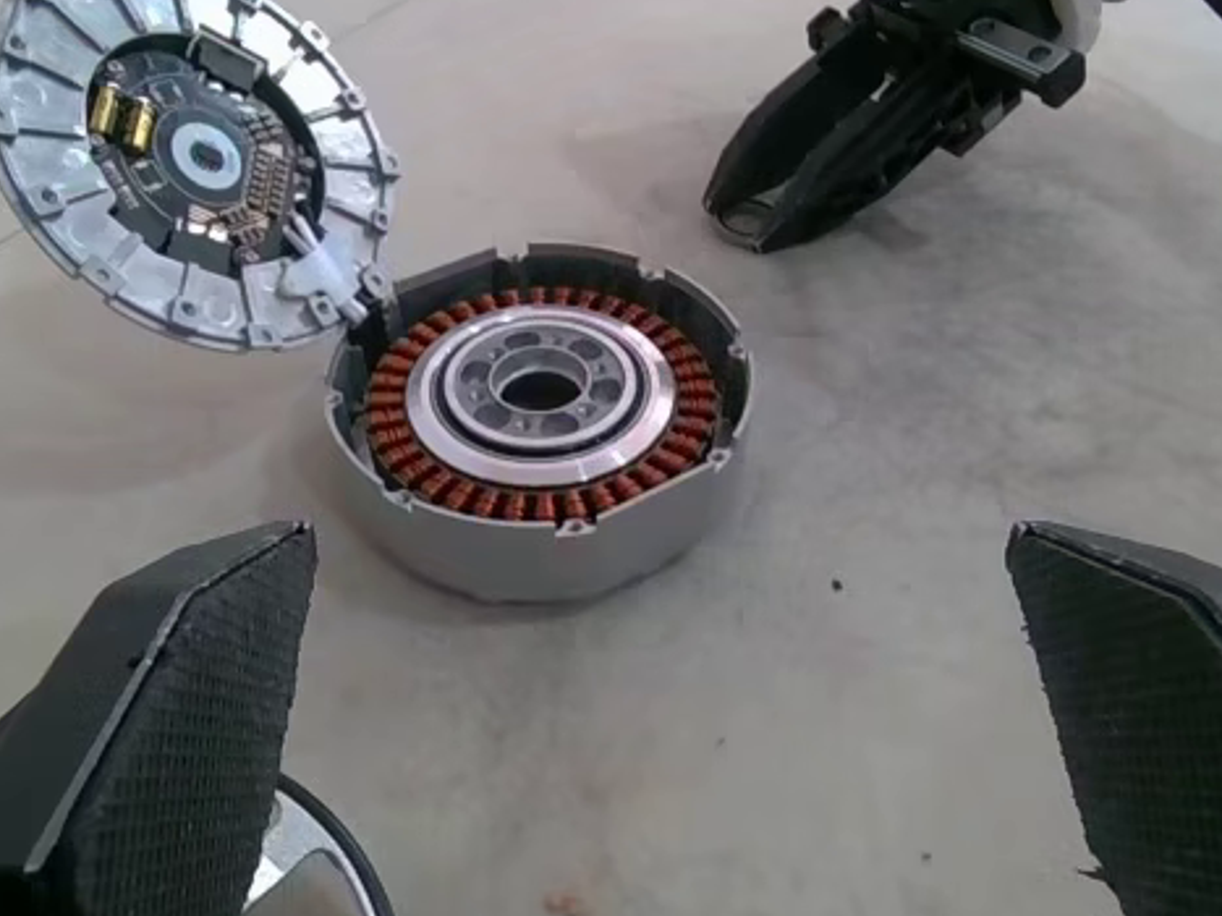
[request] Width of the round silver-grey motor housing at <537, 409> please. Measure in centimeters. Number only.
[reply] 9.2
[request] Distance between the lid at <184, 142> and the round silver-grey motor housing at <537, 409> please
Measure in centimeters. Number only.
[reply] 9.5
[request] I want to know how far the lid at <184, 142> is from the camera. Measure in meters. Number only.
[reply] 0.219
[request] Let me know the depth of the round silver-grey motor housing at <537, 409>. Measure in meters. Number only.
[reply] 0.231
